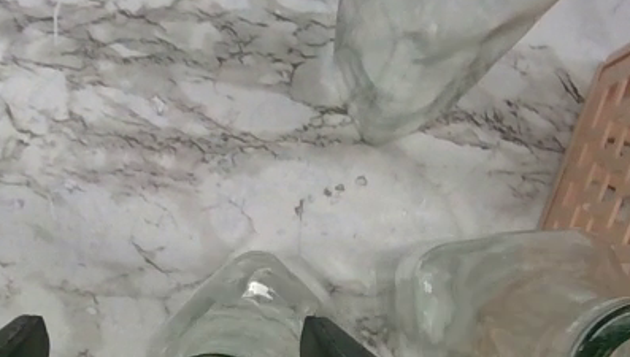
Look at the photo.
The depth of the point at <113, 7> is 39.4 centimetres.
The depth of the point at <376, 341> is 37.5 centimetres.
The depth of the point at <157, 197> is 38.3 centimetres.
The depth of the point at <199, 300> is 37.7 centimetres.
The depth of the point at <191, 35> is 39.2 centimetres.
The depth of the point at <224, 194> is 38.3 centimetres.
From where the picture was taken, the point at <129, 135> is about 38.6 centimetres away.
A straight line from the point at <129, 135> to the point at <199, 300> would be 10.2 centimetres long.
